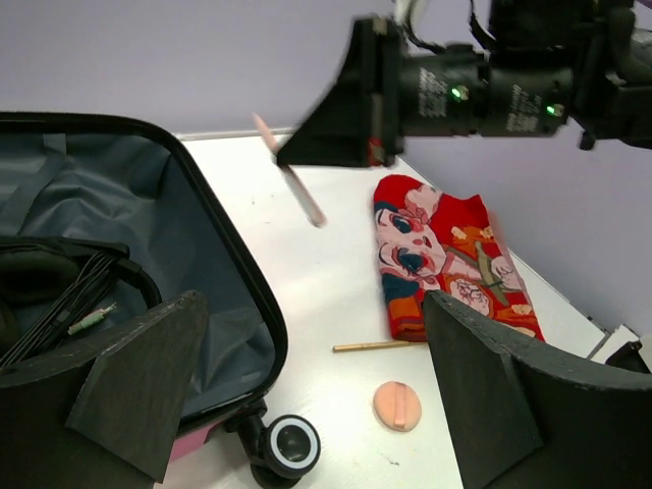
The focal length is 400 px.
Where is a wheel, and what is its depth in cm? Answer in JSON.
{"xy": [290, 447], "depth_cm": 36.4}
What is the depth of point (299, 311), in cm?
53.7
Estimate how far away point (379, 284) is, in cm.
62.7
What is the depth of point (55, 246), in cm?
40.5
